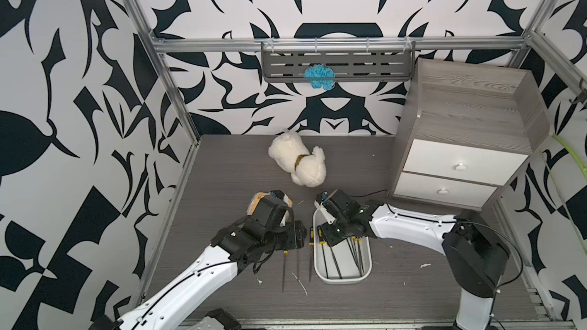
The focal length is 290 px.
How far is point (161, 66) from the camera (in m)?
0.981
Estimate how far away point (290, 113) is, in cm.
118.2
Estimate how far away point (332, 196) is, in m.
0.711
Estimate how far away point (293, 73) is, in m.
0.967
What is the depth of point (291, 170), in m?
1.043
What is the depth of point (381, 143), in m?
1.244
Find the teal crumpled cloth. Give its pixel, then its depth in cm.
(321, 71), 92.0 cm
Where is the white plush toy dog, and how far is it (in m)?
(308, 169), 1.017 m
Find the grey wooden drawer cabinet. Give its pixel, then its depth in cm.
(464, 128), 81.1 cm
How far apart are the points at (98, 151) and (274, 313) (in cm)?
62.4
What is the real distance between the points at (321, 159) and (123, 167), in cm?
59.5
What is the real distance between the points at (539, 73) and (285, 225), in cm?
85.9
